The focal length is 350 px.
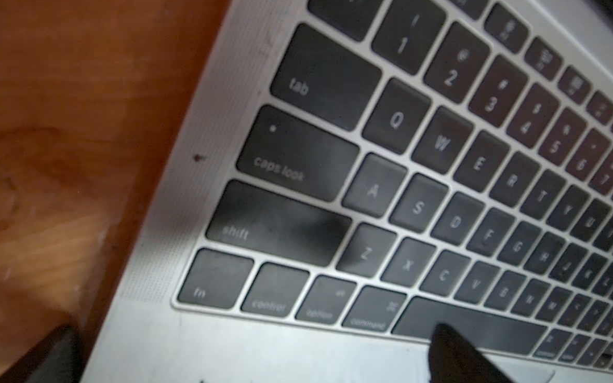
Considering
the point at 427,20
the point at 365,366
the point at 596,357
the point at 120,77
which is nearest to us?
the point at 120,77

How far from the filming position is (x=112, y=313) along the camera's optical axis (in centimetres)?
8.6

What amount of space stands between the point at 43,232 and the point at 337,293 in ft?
0.277

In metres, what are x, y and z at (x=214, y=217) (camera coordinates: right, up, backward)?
(-0.023, -0.006, -0.086)

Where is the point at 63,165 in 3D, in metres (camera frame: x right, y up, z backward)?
(-0.055, 0.005, -0.071)

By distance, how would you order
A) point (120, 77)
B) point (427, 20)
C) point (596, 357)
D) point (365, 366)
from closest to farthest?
point (120, 77), point (427, 20), point (365, 366), point (596, 357)

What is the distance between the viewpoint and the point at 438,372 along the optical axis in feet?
0.326

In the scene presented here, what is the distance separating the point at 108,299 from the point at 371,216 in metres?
0.076

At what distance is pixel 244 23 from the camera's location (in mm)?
70

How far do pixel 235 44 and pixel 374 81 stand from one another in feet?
0.122

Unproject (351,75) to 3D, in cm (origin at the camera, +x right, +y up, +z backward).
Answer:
(1.1, 2.7, -8.6)

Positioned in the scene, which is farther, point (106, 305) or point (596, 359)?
point (596, 359)

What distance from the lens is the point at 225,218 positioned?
88 millimetres

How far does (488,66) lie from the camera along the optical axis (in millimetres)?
105

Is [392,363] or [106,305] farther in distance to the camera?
[392,363]

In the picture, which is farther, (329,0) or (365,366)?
(365,366)

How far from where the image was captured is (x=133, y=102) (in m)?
0.072

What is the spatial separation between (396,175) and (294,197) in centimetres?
3.2

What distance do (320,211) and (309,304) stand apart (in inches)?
1.20

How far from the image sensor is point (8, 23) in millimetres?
55

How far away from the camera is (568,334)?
201mm

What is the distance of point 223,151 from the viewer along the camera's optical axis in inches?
3.15

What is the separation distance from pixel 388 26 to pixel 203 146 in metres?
0.052
